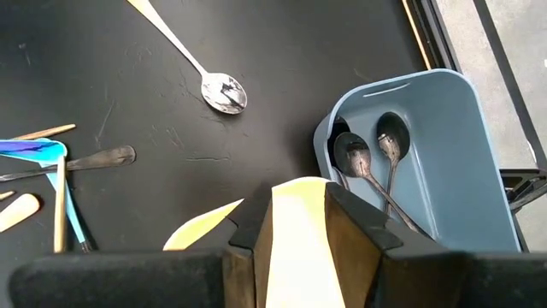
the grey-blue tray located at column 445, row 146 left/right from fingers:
6 inches right
